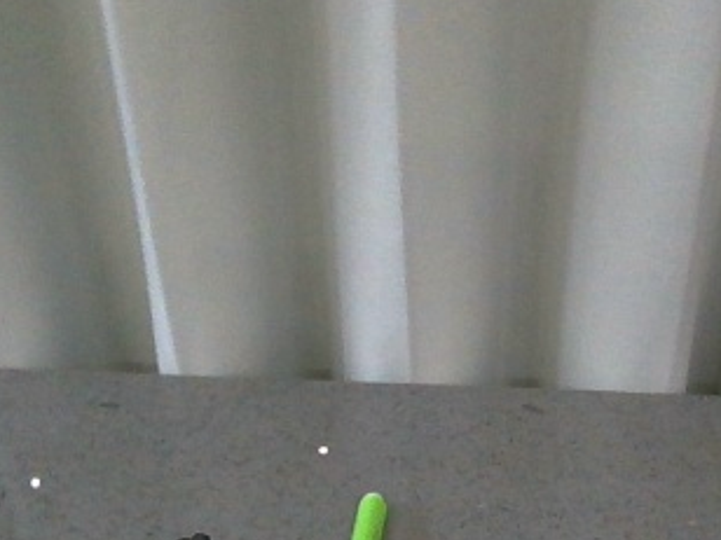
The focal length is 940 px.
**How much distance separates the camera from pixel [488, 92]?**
22.0 in.

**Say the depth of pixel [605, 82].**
21.6 in.

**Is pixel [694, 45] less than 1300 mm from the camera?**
Yes.

